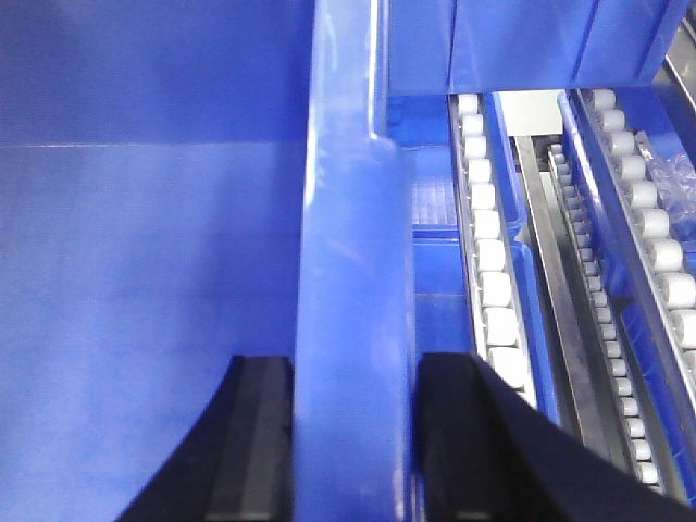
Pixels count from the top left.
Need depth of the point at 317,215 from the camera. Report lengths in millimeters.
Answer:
I'd estimate 110mm.
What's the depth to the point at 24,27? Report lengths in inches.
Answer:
I'd estimate 9.8in.
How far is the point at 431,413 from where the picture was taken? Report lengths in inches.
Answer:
Close to 3.7in.
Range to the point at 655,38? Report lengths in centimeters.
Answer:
Around 52.2cm.
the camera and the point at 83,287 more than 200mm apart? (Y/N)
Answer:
Y.
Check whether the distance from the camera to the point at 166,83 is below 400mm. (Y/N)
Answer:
Y.
